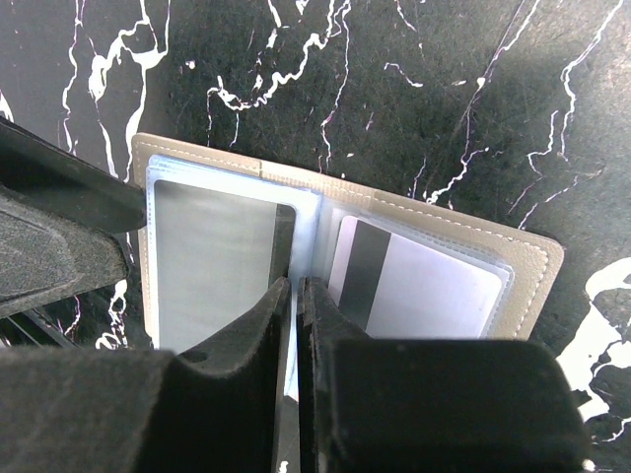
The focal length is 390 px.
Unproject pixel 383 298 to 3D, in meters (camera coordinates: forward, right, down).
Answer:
(0.131, 0.022, 0.019)

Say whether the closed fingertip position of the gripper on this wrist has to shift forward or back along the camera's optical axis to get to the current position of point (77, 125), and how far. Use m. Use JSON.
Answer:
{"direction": "forward", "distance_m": 0.043}

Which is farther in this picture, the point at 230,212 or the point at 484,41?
the point at 230,212

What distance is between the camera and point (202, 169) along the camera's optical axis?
0.455ft

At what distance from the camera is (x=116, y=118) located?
0.583ft

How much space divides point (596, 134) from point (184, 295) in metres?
0.15

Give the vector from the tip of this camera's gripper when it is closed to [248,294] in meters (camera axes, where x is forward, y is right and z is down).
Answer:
(0.001, -0.018, 0.004)

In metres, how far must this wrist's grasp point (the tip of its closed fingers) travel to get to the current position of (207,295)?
0.04

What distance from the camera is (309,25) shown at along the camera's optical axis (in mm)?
124

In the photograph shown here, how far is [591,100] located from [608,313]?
0.196ft

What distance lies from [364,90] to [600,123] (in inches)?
2.55

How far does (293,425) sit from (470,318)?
110mm

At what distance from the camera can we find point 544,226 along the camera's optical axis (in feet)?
0.36

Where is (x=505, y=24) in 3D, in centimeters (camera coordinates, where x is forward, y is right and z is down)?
(10.0, 4.9, -5.6)

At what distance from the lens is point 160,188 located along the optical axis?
5.68 inches

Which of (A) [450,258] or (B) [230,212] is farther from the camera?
(B) [230,212]

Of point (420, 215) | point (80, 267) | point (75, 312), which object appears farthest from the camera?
point (75, 312)

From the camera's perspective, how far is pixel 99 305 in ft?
0.78

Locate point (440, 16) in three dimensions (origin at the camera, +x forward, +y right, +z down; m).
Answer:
(0.106, 0.034, -0.062)

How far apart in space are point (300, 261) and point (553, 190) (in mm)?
82

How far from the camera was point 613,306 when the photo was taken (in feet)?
0.36

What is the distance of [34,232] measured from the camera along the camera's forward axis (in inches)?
3.66

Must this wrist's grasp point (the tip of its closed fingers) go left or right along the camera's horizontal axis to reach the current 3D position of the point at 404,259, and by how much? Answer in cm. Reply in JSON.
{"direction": "right", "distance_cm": 3.6}

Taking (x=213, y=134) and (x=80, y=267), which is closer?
(x=80, y=267)

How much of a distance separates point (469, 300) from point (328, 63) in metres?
0.09

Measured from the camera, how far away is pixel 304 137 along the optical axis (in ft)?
0.45

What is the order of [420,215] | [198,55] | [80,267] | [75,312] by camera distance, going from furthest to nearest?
[75,312], [198,55], [420,215], [80,267]
